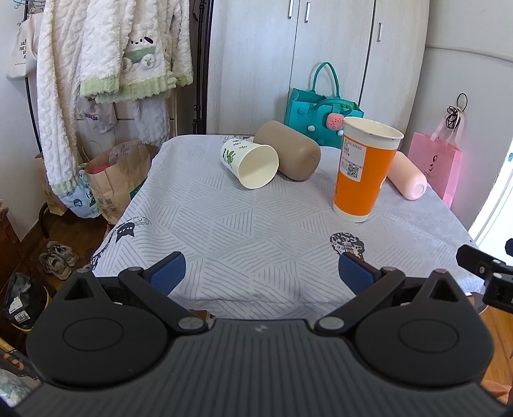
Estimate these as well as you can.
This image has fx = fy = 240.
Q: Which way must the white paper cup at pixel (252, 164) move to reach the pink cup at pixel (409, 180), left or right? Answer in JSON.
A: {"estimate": "right"}
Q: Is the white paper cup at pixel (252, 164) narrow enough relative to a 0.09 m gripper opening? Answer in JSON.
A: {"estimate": true}
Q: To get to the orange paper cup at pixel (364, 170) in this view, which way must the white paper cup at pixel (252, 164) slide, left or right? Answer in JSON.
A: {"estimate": "right"}
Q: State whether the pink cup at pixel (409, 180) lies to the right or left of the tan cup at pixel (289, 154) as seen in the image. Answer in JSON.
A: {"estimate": "right"}
